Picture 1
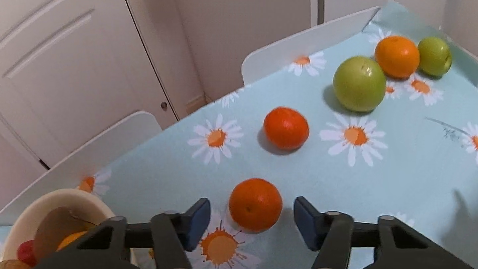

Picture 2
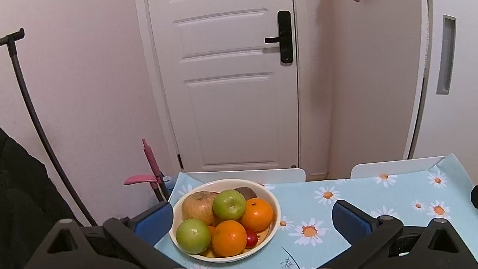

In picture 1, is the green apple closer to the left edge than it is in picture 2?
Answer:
no
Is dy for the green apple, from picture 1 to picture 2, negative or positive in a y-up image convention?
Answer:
negative
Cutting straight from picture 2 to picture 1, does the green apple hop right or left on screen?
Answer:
right
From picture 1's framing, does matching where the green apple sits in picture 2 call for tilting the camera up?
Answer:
yes
